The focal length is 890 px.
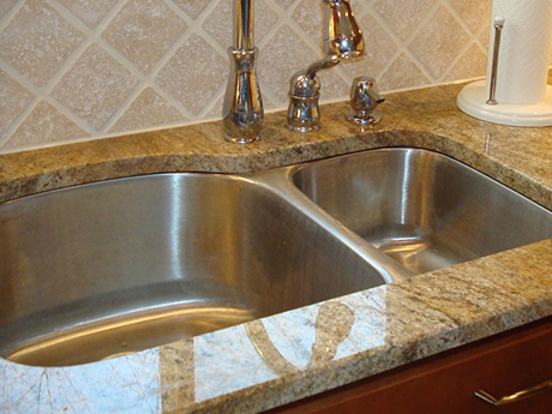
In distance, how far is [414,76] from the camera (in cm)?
156

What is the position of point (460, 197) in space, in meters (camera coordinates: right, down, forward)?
(0.28, -0.01, 1.35)

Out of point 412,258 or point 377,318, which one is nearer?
point 377,318

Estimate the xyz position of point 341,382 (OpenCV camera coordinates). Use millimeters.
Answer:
(62, 165, 842)

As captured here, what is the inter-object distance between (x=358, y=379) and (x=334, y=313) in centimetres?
7

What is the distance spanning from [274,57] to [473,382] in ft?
2.21

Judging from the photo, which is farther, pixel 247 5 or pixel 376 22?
pixel 376 22

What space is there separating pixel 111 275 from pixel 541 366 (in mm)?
632

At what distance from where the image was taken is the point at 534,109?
1.41 meters

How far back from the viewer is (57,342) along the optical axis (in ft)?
4.09

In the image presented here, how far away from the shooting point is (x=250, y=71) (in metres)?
1.29

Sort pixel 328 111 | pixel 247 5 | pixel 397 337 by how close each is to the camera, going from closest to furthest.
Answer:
pixel 397 337 → pixel 247 5 → pixel 328 111

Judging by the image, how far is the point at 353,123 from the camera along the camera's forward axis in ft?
4.61

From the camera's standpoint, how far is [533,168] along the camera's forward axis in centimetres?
125

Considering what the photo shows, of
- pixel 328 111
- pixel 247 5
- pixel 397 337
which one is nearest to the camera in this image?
pixel 397 337

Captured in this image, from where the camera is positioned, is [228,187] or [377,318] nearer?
[377,318]

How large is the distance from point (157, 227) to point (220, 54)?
0.29m

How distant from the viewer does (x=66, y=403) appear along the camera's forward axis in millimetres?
785

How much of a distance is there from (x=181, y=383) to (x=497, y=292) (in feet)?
1.16

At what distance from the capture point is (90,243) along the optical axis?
129cm

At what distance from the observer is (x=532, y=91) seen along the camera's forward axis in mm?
1425

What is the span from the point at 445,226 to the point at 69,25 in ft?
2.10

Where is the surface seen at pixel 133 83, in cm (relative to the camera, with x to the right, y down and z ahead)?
(-21, -19, 135)
